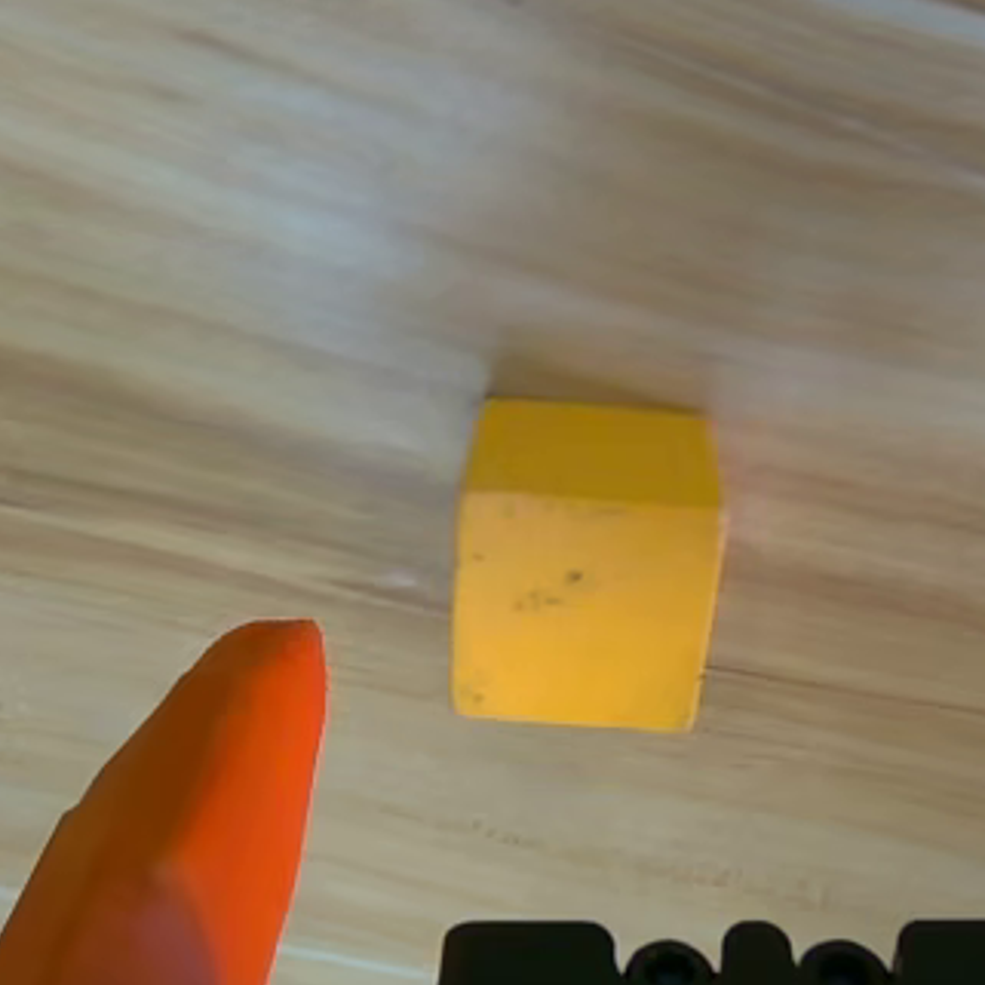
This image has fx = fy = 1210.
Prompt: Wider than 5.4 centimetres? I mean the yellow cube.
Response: No.

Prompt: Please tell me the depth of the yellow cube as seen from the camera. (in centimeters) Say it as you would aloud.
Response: Eighteen centimetres.

